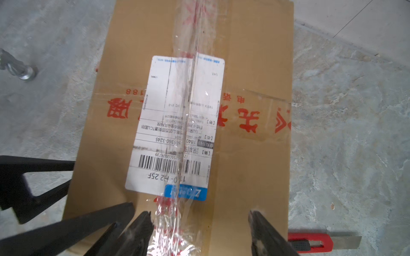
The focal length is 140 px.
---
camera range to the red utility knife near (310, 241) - 0.240 m
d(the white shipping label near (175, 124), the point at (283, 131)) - 0.103 m
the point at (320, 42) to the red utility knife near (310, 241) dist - 0.363 m
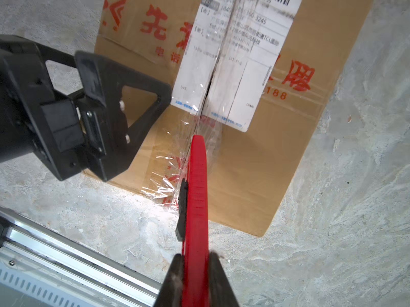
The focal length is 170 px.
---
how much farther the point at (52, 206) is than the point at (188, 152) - 0.120 m
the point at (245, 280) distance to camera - 0.322 m
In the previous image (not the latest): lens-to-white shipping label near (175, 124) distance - 0.136 m
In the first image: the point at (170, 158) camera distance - 0.130 m
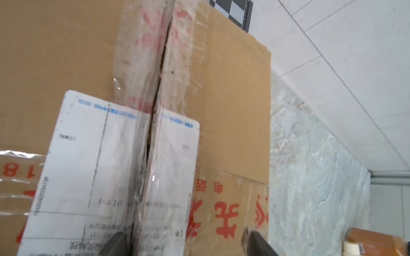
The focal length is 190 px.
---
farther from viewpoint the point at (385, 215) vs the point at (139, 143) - The point at (385, 215)
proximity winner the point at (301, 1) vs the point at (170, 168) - The point at (170, 168)
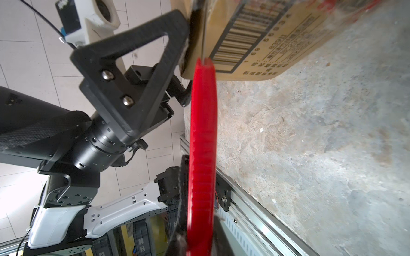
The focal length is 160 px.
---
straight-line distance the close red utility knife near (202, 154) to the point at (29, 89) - 0.711 m
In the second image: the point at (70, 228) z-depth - 0.284 m
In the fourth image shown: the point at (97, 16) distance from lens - 0.142 m
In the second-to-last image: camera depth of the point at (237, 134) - 0.138 m
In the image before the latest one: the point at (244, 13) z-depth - 0.329 m
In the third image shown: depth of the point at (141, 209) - 0.092 m
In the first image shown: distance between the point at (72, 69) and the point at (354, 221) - 0.589 m
